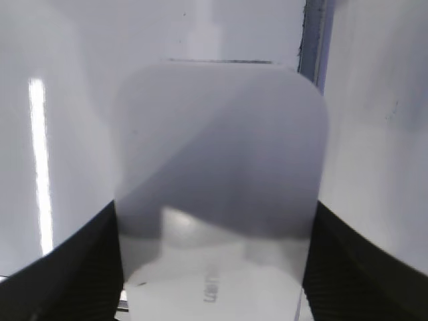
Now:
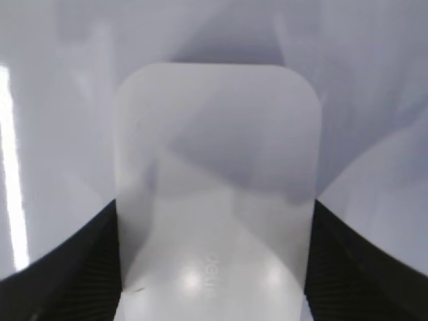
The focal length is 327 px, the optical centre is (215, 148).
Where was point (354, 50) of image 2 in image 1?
out of view
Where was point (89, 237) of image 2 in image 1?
on the gripper
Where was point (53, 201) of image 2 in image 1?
out of view
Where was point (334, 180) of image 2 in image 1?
out of view
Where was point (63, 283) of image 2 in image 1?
on the gripper
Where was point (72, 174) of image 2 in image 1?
out of view
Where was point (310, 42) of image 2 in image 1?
out of view
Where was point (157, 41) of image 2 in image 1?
out of view
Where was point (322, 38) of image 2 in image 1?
out of view
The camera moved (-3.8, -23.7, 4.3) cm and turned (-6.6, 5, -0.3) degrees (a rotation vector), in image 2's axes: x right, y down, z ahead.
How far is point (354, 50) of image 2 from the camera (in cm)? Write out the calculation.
Match in image 1: out of view, so can't triangulate
Depth by eye ≈ 11.6 cm
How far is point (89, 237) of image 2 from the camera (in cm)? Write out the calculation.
Match in image 1: it moves with the camera, so can't triangulate
Depth by eye ≈ 8.8 cm
